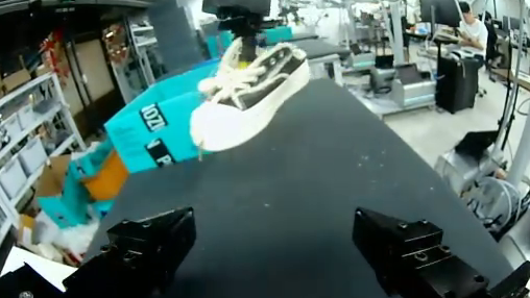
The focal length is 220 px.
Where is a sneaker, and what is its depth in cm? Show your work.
Location: (247, 95)
Endpoints: (193, 140), (297, 48)
Size in pixels = sqrt((297 - 193)^2 + (140 - 48)^2) = 139 px
Physical size: about 19.2 cm
Distance from the camera = focal length * physical size / size in pixels = 220 * 19.2 / 139 = 30.4 cm
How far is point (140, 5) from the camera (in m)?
3.228
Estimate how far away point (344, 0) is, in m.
1.763
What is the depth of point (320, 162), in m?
0.409
